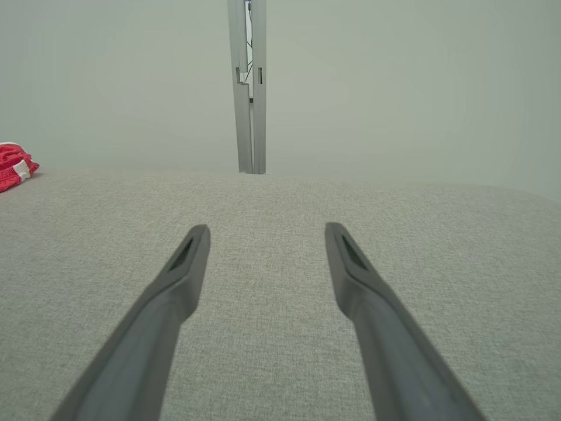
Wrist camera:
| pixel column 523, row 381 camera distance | 197 millimeters |
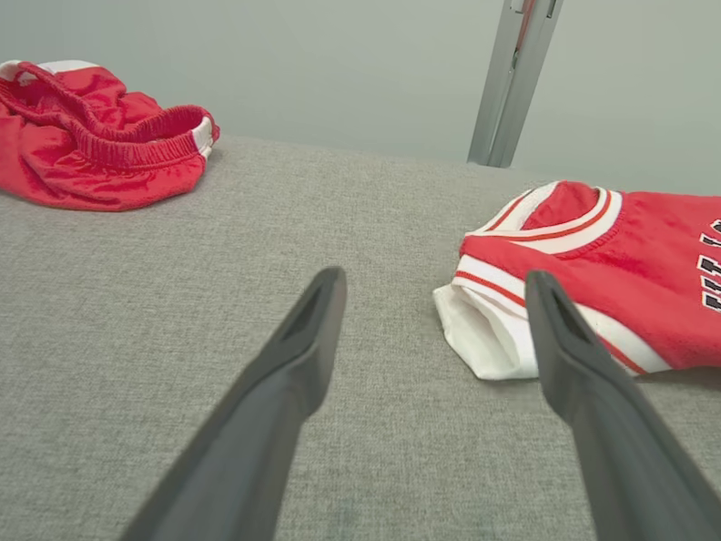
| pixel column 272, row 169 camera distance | 341 millimeters |
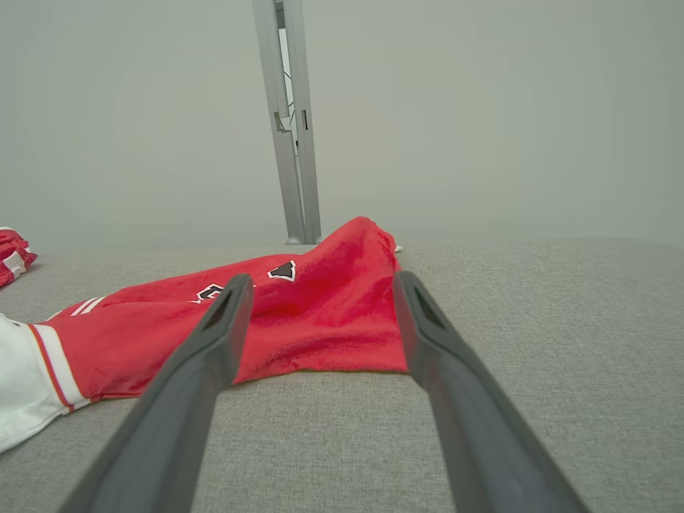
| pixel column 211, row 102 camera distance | 642 millimeters |
